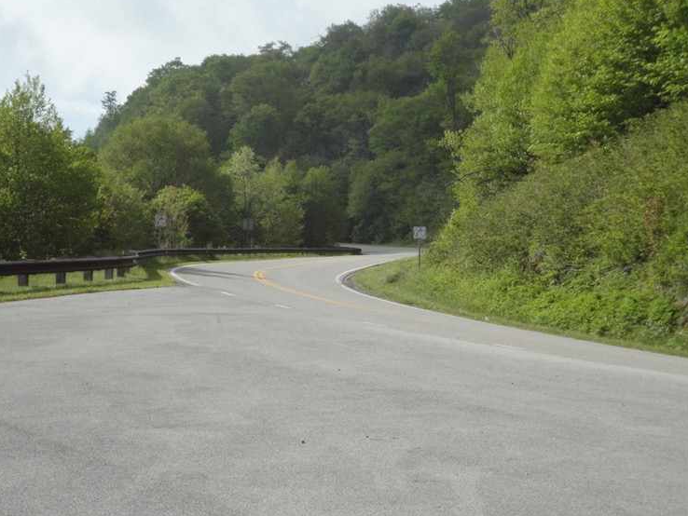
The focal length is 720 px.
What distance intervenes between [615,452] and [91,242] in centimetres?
4763

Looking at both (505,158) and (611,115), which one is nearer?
(611,115)

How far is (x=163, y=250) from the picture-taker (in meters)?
43.3

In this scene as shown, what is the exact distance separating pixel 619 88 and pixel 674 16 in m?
2.88

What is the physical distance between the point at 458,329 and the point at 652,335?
14.9 feet

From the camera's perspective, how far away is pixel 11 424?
596 centimetres

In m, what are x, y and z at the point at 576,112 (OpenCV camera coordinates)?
(9.01, -5.65, 28.19)

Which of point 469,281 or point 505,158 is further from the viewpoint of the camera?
point 505,158

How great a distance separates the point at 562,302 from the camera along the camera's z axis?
65.5 ft

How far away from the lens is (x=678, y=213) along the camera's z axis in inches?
749

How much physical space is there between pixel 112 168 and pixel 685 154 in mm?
65162

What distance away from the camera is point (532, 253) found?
2398 centimetres

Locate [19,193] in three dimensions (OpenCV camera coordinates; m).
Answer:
(-18.97, -3.78, 41.87)

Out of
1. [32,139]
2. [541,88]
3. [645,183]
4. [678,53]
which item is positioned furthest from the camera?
[32,139]

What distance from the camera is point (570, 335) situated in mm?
16532

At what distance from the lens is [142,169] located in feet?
249

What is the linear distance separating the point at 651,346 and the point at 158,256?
33664 mm

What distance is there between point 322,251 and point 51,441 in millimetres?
63673

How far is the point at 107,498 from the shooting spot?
14.4 feet

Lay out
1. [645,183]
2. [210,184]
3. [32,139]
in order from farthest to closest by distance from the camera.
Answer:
1. [210,184]
2. [32,139]
3. [645,183]

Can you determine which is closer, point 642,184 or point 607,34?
point 642,184

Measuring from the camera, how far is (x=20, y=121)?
43.4 meters

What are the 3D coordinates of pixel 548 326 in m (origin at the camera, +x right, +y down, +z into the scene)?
(5.35, 1.79, 19.05)
